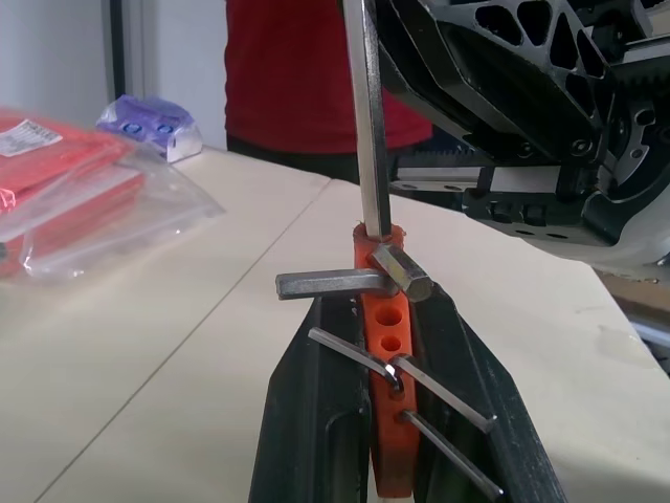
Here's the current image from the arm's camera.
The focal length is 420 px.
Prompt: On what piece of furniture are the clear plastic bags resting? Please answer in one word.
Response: Table

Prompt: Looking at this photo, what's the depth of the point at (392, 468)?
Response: roughly 64 millimeters

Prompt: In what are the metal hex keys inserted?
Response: An orange plastic holder

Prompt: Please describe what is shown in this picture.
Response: Dark gripper fingers hold an orange plastic holder with several metal hex keys in it above a pale table, with another robotic device, plastic packages and a person in red nearby.

